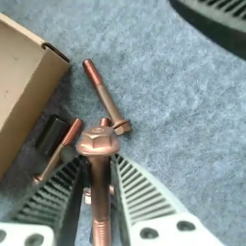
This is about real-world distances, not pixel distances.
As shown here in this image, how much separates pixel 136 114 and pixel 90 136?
94 millimetres

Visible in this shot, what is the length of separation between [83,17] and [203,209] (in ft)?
0.661

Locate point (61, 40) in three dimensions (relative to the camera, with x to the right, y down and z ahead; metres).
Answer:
(-0.058, -0.078, 0.216)

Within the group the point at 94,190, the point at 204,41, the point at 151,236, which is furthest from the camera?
the point at 204,41

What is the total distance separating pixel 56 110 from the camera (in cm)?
21.8

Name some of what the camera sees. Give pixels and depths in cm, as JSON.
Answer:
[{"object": "copper hex-head bolt", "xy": [95, 146], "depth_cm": 12.0}]

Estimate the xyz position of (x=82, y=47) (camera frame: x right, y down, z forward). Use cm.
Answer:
(-3.8, -7.1, 21.4)

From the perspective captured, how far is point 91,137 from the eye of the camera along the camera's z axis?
120 mm

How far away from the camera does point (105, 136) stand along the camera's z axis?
12.0 cm

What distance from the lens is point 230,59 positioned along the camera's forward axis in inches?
7.87

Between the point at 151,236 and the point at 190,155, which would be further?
the point at 190,155

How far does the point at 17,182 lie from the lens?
223 millimetres

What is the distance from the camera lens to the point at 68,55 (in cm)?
21.6

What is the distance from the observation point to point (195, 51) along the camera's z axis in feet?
0.665

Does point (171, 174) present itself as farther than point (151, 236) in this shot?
Yes

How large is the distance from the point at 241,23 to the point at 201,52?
128mm

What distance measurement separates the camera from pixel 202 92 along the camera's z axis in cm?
20.3

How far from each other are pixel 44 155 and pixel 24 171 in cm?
2.7
